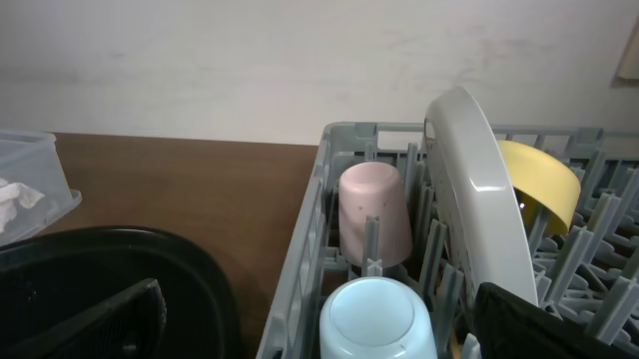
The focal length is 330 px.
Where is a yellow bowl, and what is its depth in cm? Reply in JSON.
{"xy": [542, 178], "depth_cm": 28.6}
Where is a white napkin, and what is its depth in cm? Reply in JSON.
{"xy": [21, 189], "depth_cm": 42.9}
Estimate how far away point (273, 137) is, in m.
0.647
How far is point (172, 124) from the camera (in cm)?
67.7
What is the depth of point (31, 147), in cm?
39.6
